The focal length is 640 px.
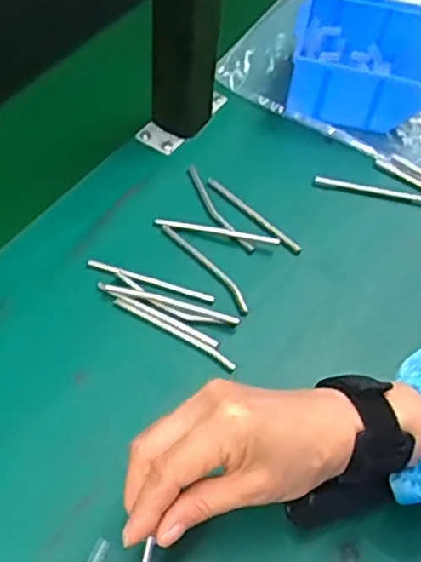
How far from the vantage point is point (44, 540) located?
1.275 ft

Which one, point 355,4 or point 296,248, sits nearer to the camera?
point 296,248

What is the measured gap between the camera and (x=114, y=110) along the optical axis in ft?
1.969

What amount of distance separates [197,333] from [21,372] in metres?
0.134

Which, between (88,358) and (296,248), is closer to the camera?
(88,358)

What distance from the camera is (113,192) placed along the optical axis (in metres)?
0.566

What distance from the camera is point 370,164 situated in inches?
24.27

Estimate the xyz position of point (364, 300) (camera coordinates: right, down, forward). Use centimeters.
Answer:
(12.3, 1.6, 52.5)

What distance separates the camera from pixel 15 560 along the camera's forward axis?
0.378 m

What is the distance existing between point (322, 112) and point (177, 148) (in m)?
0.146

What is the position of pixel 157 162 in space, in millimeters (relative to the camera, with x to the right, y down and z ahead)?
(-49, -108, 597)

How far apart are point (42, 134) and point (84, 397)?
25.9 centimetres

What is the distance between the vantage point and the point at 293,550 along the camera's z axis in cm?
39.9

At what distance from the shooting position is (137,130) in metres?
0.613

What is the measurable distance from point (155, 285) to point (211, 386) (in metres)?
0.186

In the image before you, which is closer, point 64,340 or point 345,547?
point 345,547

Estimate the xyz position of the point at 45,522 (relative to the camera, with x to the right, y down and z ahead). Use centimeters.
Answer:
(-10.6, 15.5, 39.8)

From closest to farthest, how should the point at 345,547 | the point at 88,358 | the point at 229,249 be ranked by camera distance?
the point at 345,547
the point at 88,358
the point at 229,249

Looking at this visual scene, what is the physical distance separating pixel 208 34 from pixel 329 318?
252 millimetres

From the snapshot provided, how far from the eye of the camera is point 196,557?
15.56 inches

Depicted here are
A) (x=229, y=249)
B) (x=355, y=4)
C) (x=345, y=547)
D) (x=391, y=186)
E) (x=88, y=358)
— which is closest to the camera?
(x=345, y=547)

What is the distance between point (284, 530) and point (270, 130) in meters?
0.379

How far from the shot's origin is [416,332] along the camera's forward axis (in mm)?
509
